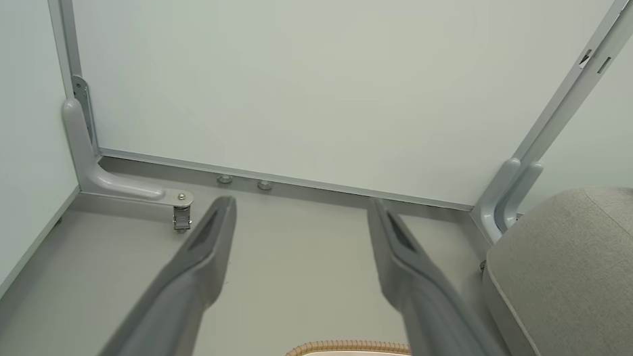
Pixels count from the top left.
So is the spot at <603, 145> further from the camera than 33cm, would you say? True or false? true
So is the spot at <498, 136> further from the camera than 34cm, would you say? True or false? true
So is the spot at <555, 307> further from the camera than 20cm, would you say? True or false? true
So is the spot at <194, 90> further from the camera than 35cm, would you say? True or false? true
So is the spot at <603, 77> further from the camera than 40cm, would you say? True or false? true
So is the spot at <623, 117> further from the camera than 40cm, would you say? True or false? true
